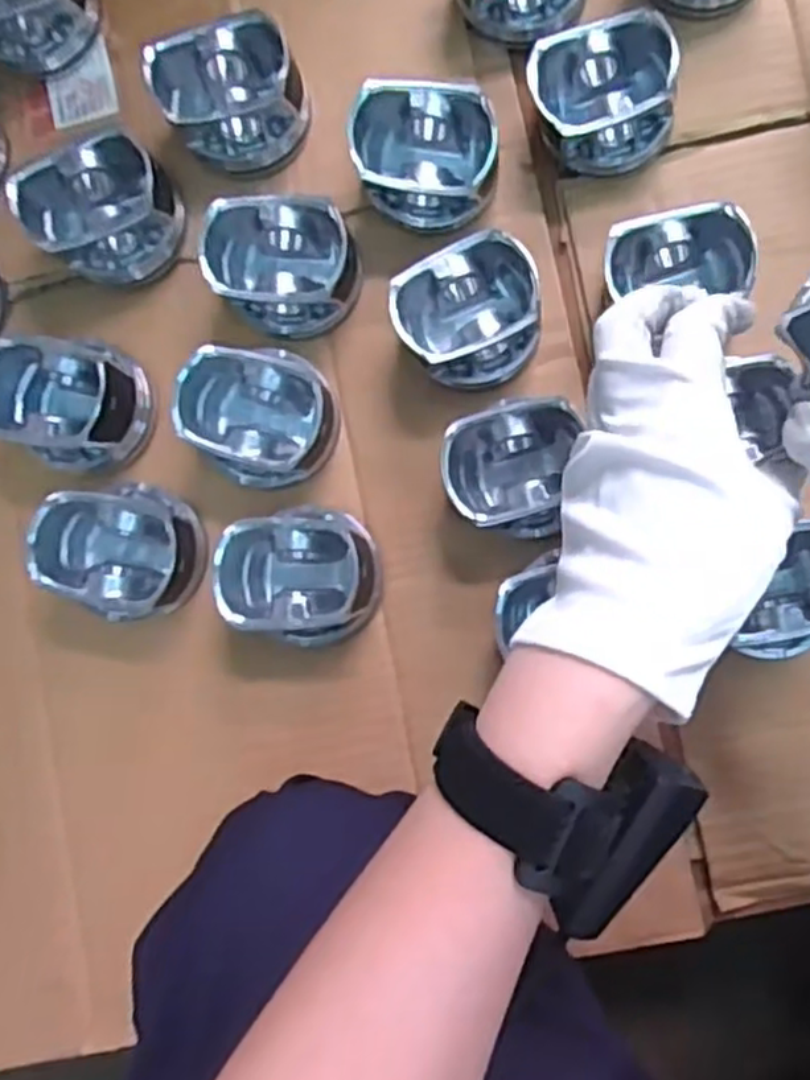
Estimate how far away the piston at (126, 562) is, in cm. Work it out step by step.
Edge pixels: (25, 550), (204, 550)
Physical size ≈ 9.8 cm
Size in pixels = 204 - 25 = 179 px
Focal length ≈ 870 px
Distance from the camera = focal length · physical size / size in pixels = 870 · 9.8 / 179 = 47.6 cm
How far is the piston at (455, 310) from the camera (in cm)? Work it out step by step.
Edge pixels: (474, 232), (474, 390)
Physical size ≈ 8.5 cm
Size in pixels = 390 - 232 = 158 px
Distance from the camera = focal length · physical size / size in pixels = 870 · 8.5 / 158 = 46.8 cm
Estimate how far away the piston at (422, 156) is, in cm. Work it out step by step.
Edge pixels: (422, 80), (422, 234)
Physical size ≈ 8.4 cm
Size in pixels = 234 - 80 = 154 px
Distance from the camera = focal length · physical size / size in pixels = 870 · 8.4 / 154 = 47.5 cm
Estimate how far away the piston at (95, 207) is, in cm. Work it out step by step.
Edge pixels: (71, 142), (143, 285)
Physical size ≈ 8.9 cm
Size in pixels = √((143 - 71)² + (285 - 142)²) = 160 px
Distance from the camera = focal length · physical size / size in pixels = 870 · 8.9 / 160 = 48.4 cm
